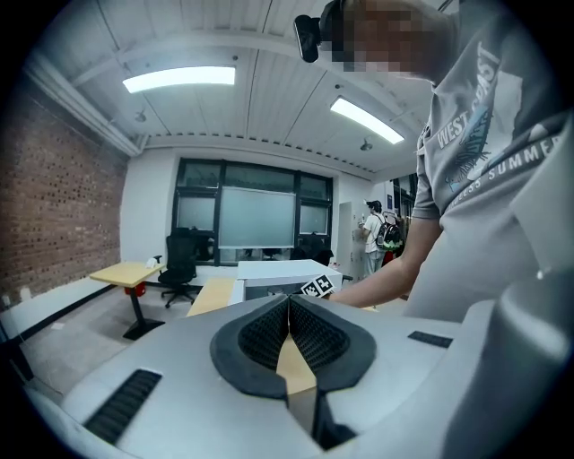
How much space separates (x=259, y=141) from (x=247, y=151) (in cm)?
34.5

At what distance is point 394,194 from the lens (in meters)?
4.115

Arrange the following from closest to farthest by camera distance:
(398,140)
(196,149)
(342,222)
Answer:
(398,140), (196,149), (342,222)

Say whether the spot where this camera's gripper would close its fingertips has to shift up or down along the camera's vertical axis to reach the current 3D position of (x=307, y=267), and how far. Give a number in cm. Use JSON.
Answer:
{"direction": "down", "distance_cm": 14.8}

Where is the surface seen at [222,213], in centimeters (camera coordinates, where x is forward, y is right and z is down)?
(270.5, -142.3, -32.9)

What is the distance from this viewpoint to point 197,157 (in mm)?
2366

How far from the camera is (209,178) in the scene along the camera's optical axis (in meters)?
2.614

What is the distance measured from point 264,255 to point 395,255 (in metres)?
3.846

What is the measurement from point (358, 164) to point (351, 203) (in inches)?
49.54

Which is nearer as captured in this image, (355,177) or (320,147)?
(320,147)

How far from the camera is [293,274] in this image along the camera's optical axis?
0.557 metres

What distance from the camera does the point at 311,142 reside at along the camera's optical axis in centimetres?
245.6

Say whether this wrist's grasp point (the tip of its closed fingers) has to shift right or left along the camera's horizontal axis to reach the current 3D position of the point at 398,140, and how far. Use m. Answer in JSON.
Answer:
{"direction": "right", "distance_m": 1.606}

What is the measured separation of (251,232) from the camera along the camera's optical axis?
9.585ft

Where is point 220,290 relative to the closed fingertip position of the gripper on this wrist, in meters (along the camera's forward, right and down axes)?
(0.783, -0.525, 0.404)

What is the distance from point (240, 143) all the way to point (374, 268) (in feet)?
12.375

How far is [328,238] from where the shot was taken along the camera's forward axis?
137.63 inches

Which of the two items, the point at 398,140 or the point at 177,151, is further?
the point at 177,151

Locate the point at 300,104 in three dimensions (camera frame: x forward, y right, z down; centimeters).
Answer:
(149.7, 15.1, -176.7)

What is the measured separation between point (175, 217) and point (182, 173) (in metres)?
0.988

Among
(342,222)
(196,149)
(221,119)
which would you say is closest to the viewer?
(221,119)

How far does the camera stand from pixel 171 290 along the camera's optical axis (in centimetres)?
186.4

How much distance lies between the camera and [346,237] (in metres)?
2.879

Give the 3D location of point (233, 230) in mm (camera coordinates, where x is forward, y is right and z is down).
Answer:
(2789, -1204, 38)

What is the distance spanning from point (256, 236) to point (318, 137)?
2.416 meters

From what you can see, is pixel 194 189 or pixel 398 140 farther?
pixel 194 189

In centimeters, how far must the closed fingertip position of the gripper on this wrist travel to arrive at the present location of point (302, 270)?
54.3
